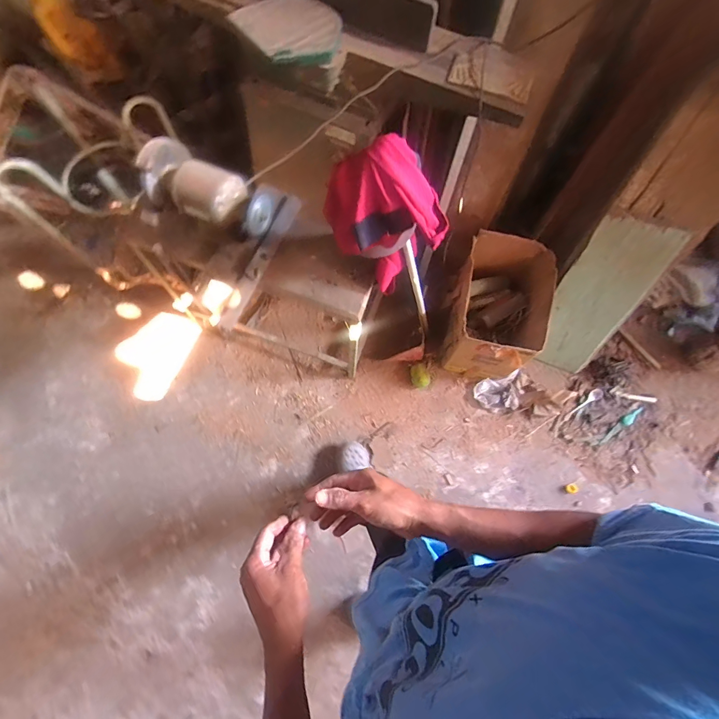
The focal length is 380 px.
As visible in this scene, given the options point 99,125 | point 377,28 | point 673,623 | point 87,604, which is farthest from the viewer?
point 99,125

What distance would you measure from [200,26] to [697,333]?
2.482m

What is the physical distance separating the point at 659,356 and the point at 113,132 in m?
2.489

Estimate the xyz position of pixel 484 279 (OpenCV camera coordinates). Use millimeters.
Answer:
(501, -318, 1524)

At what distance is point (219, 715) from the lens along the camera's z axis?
3.937 ft

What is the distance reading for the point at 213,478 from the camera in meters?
1.406

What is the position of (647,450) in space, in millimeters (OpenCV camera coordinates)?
(1120, 356, 1482)

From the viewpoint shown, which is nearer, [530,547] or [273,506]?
[530,547]

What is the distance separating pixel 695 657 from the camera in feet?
0.592

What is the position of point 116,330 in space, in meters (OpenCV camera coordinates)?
(-1.022, -0.121, 1.599)

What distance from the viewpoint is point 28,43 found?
1.684 m

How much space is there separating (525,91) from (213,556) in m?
1.691

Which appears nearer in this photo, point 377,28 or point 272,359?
point 377,28

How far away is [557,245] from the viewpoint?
4.871 ft

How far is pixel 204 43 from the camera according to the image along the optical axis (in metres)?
1.588

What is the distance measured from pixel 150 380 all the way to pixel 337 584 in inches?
41.80

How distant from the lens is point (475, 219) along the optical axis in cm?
155.8

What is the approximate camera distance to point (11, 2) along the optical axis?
5.215ft

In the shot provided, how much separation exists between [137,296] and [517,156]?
5.296ft

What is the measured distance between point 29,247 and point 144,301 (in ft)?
1.993

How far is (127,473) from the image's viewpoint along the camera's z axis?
1.415 metres

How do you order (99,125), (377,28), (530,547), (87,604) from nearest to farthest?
(530,547), (377,28), (87,604), (99,125)
